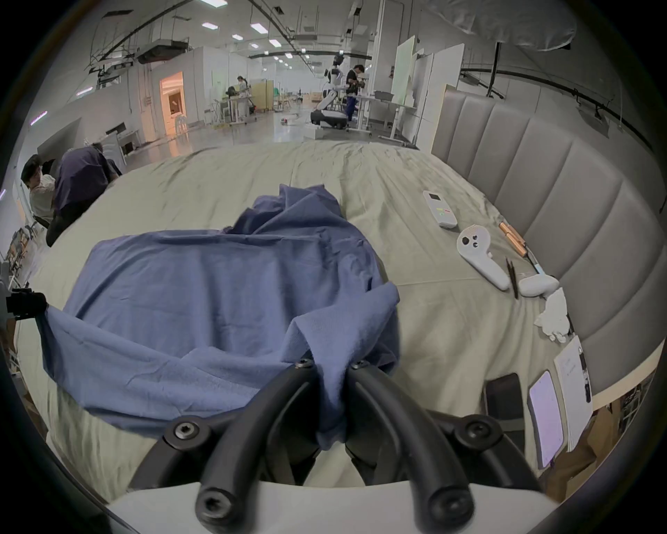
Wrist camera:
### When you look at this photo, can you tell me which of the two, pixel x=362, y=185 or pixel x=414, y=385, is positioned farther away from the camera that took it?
Pixel x=362, y=185.

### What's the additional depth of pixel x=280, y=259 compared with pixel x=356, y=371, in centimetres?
14.9 cm.

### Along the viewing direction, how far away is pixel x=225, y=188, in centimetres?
35.5 cm.

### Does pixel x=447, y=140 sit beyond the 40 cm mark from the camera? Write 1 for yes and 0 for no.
1

